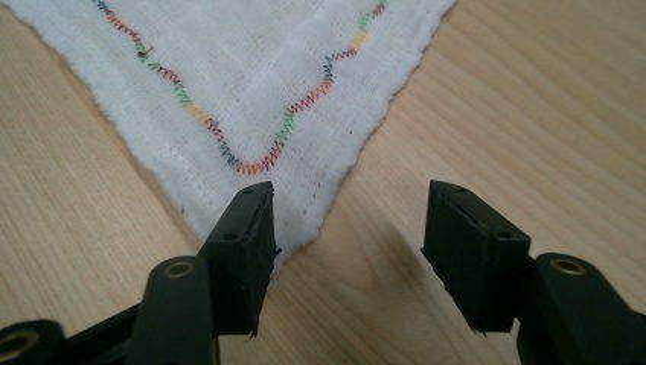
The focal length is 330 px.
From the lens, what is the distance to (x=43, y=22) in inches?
5.74

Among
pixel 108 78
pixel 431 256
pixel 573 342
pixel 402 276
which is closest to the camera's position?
pixel 573 342

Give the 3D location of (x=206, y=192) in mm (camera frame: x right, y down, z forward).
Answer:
(-42, 4, 119)

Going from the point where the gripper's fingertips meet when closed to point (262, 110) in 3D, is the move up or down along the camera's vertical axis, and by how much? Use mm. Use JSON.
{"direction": "up", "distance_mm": 36}

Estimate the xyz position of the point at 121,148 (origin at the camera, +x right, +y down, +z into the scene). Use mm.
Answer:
(-76, -13, 124)

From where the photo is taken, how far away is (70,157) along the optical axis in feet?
0.40

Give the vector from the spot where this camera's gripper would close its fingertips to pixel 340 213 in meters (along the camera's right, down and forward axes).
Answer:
(-0.002, 0.005, 0.007)

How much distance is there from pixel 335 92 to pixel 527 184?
85 millimetres

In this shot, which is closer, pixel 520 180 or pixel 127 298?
pixel 127 298

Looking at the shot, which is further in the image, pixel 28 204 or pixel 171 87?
pixel 171 87

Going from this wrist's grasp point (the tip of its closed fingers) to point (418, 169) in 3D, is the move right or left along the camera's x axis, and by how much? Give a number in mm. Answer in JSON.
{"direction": "right", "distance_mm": 28}

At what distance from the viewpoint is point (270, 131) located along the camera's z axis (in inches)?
5.15

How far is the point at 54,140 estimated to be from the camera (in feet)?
0.41

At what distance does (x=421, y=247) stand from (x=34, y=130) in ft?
0.49

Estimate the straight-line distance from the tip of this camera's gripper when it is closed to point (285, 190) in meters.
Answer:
0.02

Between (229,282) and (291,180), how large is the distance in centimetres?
6.1

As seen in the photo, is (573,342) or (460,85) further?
(460,85)

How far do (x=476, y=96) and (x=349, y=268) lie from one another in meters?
0.09

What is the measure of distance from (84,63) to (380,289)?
0.492 feet

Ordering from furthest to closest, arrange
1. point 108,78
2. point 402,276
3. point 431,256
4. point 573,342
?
1. point 108,78
2. point 402,276
3. point 431,256
4. point 573,342

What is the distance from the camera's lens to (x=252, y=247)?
2.72 inches

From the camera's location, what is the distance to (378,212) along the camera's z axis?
12.1cm

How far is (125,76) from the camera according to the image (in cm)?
13.7

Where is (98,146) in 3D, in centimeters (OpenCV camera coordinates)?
(-8.4, -1.3, 12.4)

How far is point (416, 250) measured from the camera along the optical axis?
0.382 ft

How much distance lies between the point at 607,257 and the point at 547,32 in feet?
0.36

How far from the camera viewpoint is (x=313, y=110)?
0.14 m
